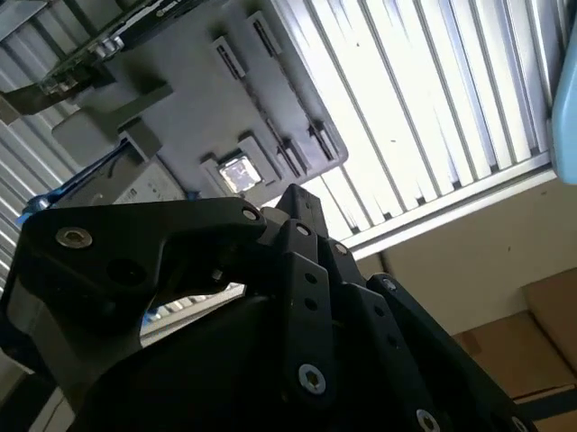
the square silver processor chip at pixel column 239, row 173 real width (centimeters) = 3.5
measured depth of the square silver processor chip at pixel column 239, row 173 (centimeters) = 36.2
